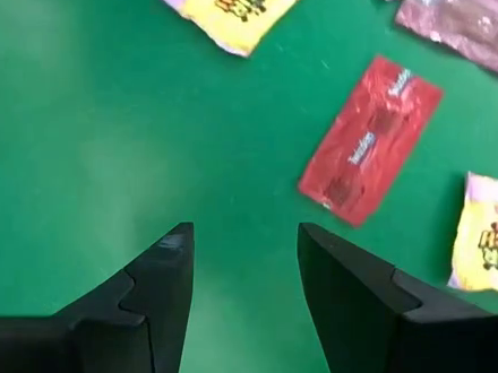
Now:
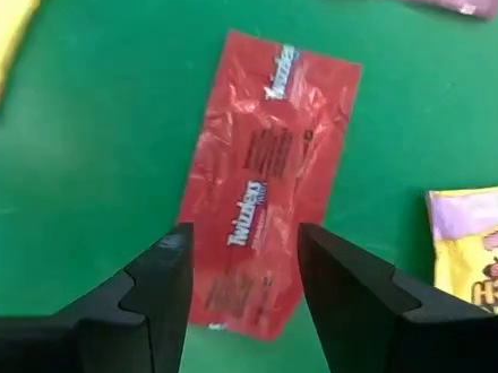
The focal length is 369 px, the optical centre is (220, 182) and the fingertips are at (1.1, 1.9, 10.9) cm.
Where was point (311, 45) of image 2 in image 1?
[419, 74]
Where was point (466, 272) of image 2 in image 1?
[480, 222]
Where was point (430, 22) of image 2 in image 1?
[491, 82]
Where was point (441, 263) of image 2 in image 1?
[466, 212]
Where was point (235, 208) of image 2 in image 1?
[356, 143]
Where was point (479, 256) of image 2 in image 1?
[490, 215]
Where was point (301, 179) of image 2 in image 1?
[396, 140]
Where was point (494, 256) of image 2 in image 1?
out of view
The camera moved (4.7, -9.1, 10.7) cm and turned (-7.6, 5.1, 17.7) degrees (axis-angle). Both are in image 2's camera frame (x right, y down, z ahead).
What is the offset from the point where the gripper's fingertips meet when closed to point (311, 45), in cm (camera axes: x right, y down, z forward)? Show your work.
Match in image 1: (419, 74)
Lens distortion: small
Corrected for the turn = (419, 74) rotated by (7.6, -5.1, -17.7) degrees = (339, -28)
Shift in y = -28 - 45 = -73 px
Pixels from centre = -28 - 182 = -210 px
Depth = (focal length × move down - pixels from centre × move ahead) / shift = (369 × (-9.1) - (-210) × 10.7) / (-73) = (-3357.9 - (-2247)) / (-73) = -1110.9 / (-73) = 15.2 cm
Right of the camera = (x - centre x) × depth / focal length = (311 - 220) × 15.2 / 369 = 3.7 cm
Down from the camera = (y - centre y) × depth / focal length = (45 - 182) × 15.2 / 369 = -5.6 cm
Offset = (right, down, depth) - fingertips = (3.7, -5.6, 15.2) - (1.1, 1.9, 10.9) = (2.6, -7.5, 4.3) cm
Is that point where the fingertips would close? no
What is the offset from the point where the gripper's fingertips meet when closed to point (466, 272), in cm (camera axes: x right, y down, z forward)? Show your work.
Match in image 1: (480, 222)
Lens distortion: small
Corrected for the turn = (480, 222) rotated by (7.6, -5.1, -17.7) degrees = (428, 101)
Shift in y = 101 - 272 = -171 px
Pixels from centre = 101 - 182 = -81 px
Depth = (focal length × move down - pixels from centre × move ahead) / shift = (369 × (-9.1) - (-81) × 10.7) / (-171) = (-3357.9 - (-866.7)) / (-171) = -2491.2 / (-171) = 14.6 cm
Right of the camera ≈ 9.9 cm
Down from the camera ≈ 3.6 cm
Offset = (right, down, depth) - fingertips = (9.9, 3.6, 14.6) - (1.1, 1.9, 10.9) = (8.8, 1.7, 3.7) cm
Is that point where the fingertips would close? no
